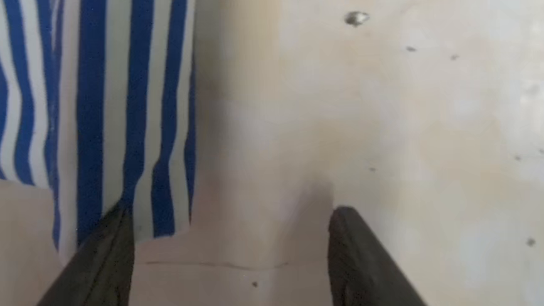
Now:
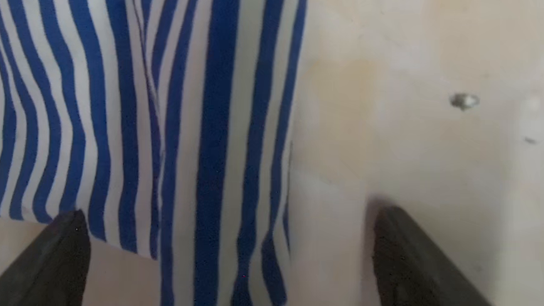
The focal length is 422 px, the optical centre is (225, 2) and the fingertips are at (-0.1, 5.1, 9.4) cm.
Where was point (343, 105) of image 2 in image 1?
[253, 32]
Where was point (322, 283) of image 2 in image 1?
[241, 204]
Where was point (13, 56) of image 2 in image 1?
out of view
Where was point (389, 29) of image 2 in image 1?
out of view
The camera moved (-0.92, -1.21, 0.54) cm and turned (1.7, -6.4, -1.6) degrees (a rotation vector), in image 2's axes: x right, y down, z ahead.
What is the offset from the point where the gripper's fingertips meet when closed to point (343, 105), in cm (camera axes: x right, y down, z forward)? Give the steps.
In image 1: (253, 32)
Lens distortion: small
Corrected for the turn = (253, 32) rotated by (-1.7, 6.4, 1.6) degrees = (300, 47)
Shift in y = 47 − 105 = -58 px
Pixels from centre = 47 − 2 = 45 px
Depth = (focal length × move down − pixels from centre × move ahead) ÷ shift = (422 × (-1.21) − 45 × 0.54) ÷ (-58) = (-510.62 − 24.3) ÷ (-58) = -534.92 ÷ (-58) = 9.2 cm
Right of the camera ≈ 2.6 cm
Down from the camera ≈ 2.1 cm
Offset = (right, down, depth) − fingertips = (2.6, 2.1, 9.2) − (-0.1, 5.1, 9.4) = (2.7, -3.0, -0.2) cm
Would closing now pinch that exact spot? no
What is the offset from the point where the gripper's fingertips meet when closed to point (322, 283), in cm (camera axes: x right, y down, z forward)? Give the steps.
In image 1: (241, 204)
Lens distortion: small
Corrected for the turn = (241, 204) rotated by (-1.7, 6.4, 1.6) degrees = (283, 223)
Shift in y = 223 − 283 = -60 px
Pixels from centre = 223 − 2 = 221 px
Depth = (focal length × move down − pixels from centre × move ahead) ÷ shift = (422 × (-1.21) − 221 × 0.54) ÷ (-60) = (-510.62 − 119.34) ÷ (-60) = -629.96 ÷ (-60) = 10.5 cm
Right of the camera ≈ 2.4 cm
Down from the camera ≈ 6.5 cm
Offset = (right, down, depth) − fingertips = (2.4, 6.5, 10.5) − (-0.1, 5.1, 9.4) = (2.5, 1.4, 1.1) cm
Would closing now pinch that exact spot? maybe
